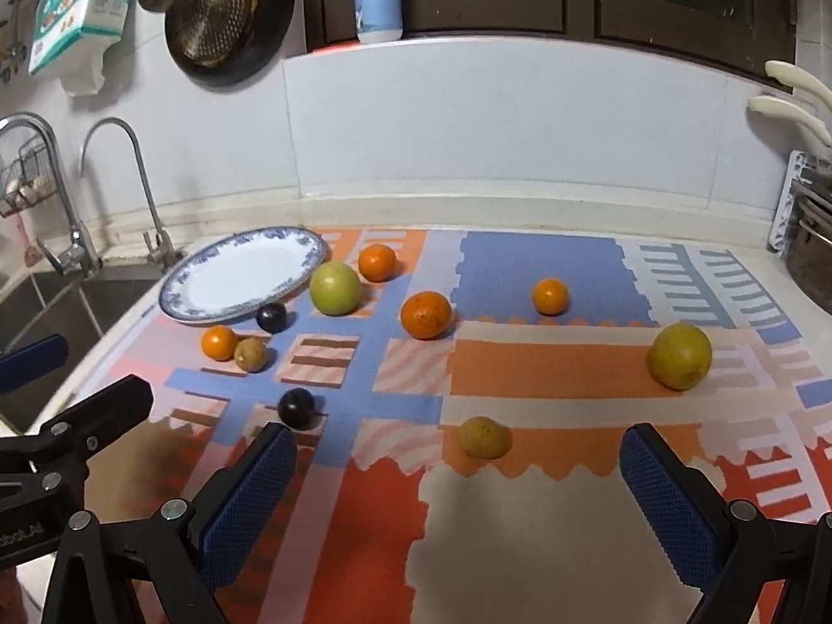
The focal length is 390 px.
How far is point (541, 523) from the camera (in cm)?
18.8
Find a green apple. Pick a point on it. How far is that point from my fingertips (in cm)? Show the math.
Where the fingertips would meet: pixel (461, 416), depth ≈ 12.9 cm
Green apple: pixel (333, 282), depth ≈ 33.3 cm
Ahead = object depth − fingertip depth = 33.3 − 12.9 = 20.4 cm
Right of the fingertips ≈ -11.1 cm
Down from the fingertips ≈ -5.9 cm
Total distance = √(ahead² + right² + down²) = √(20.4² + (-11.1)² + (-5.9)²) = 24.0 cm
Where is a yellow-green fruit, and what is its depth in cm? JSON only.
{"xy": [681, 351], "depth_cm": 24.5}
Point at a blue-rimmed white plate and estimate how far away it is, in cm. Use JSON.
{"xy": [245, 270], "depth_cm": 42.6}
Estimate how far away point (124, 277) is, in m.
0.48
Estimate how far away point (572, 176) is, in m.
0.47
